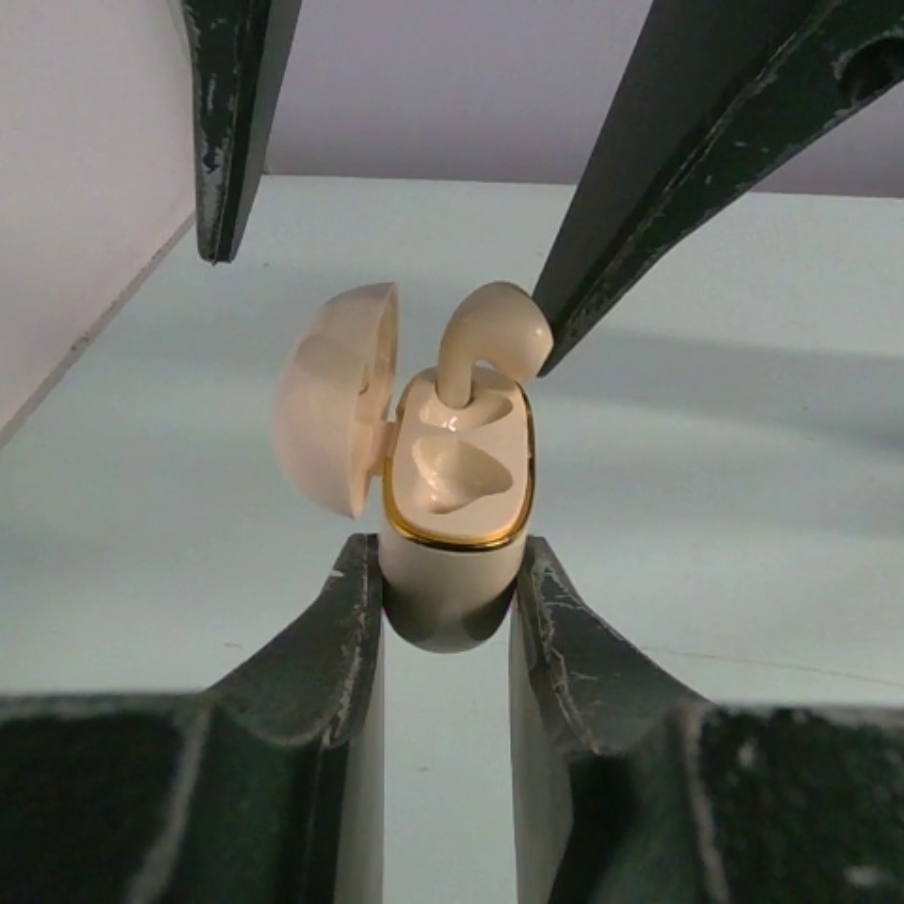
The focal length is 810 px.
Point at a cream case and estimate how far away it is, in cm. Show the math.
Position in the image: (451, 456)
Edges: (274, 443), (534, 474)
Size in pixels = √((534 − 274)² + (474 − 443)²) = 262 px
True size ≈ 3.8 cm
Depth = focal length × true size / size in pixels = 810 × 3.8 / 262 = 11.7 cm
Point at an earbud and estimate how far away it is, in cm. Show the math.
Position in the image: (496, 330)
Edges: (439, 360), (542, 318)
Size in pixels = √((542 − 439)² + (360 − 318)²) = 111 px
True size ≈ 1.8 cm
Depth = focal length × true size / size in pixels = 810 × 1.8 / 111 = 13.1 cm
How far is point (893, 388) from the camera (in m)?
0.50
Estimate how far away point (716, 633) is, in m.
0.41
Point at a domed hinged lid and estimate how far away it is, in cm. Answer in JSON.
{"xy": [334, 390], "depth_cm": 11.0}
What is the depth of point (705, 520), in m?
0.45
